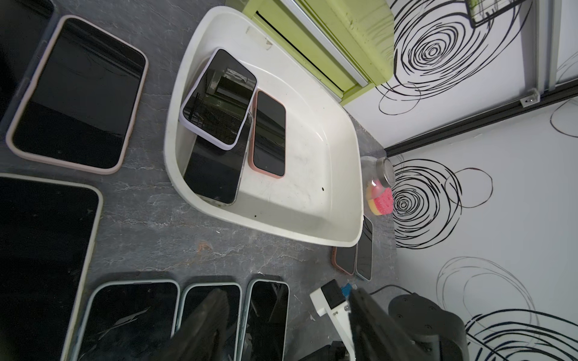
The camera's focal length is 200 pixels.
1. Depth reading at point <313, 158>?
It's about 450 millimeters away.
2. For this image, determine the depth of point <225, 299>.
92 millimeters, roughly.
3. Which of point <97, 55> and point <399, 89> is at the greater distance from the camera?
Farther: point <399, 89>
